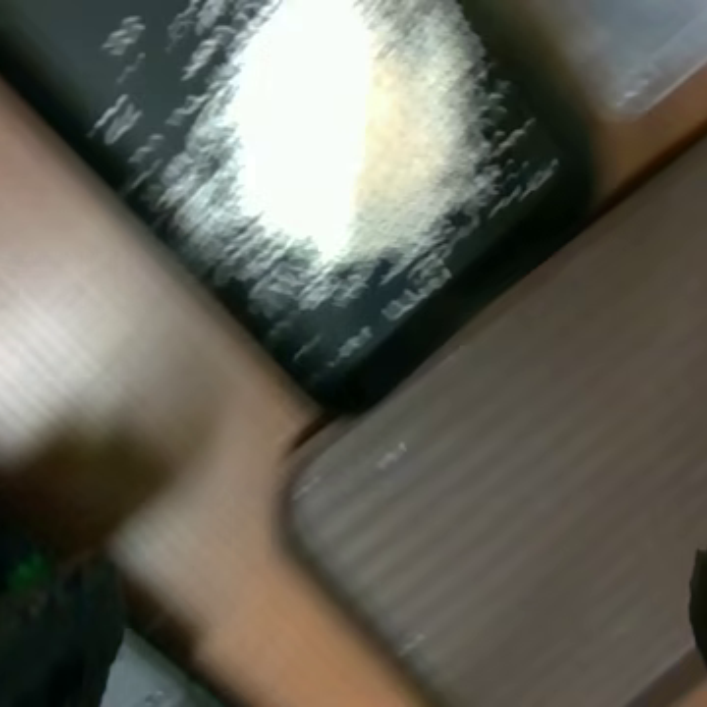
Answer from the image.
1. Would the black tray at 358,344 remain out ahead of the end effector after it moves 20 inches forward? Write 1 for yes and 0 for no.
0
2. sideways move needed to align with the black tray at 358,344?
It's 21 millimeters to the left.
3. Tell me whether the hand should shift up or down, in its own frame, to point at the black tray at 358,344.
It's down.
